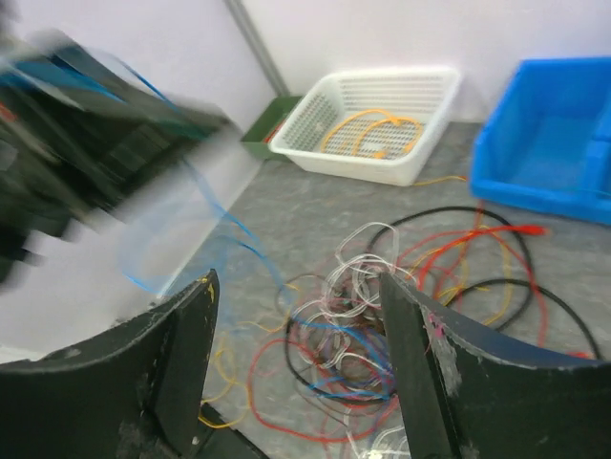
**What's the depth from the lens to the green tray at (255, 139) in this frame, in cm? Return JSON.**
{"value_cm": 102.3}

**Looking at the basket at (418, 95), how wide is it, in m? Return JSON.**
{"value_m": 0.333}

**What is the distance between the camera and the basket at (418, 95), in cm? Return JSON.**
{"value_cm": 77.9}

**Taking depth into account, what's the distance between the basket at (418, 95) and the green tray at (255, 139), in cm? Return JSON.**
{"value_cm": 44.8}

